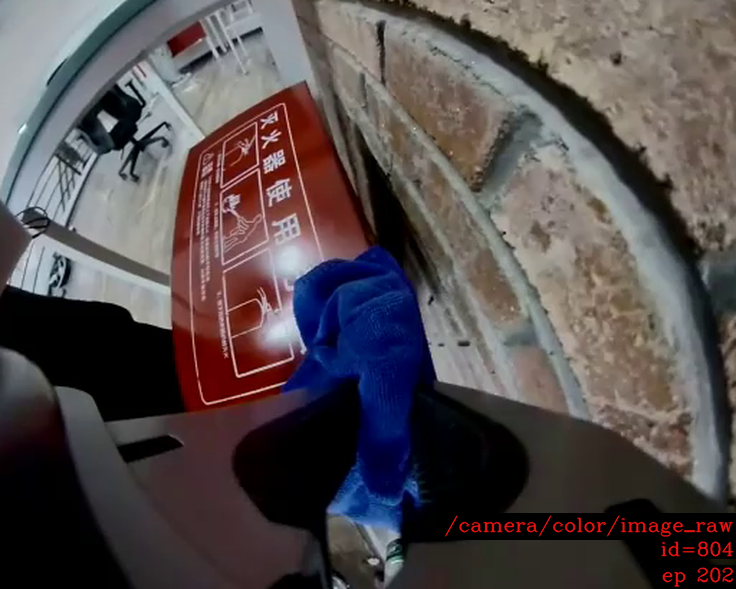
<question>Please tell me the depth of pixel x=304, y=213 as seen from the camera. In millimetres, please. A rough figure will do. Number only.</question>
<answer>151</answer>
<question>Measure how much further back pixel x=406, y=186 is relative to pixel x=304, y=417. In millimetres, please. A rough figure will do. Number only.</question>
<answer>114</answer>
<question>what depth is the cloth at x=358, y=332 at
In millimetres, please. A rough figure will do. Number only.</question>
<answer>101</answer>
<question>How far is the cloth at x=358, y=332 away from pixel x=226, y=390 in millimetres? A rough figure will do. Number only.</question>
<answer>115</answer>
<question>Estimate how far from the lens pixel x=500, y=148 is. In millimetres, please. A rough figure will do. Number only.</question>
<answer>62</answer>
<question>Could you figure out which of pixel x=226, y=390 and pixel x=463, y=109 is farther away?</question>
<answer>pixel x=226, y=390</answer>
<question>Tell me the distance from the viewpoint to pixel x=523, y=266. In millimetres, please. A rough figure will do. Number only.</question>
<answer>82</answer>
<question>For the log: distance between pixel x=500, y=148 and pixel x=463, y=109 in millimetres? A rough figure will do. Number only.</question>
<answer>27</answer>
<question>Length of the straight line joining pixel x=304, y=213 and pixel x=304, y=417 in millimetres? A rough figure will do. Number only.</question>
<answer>133</answer>
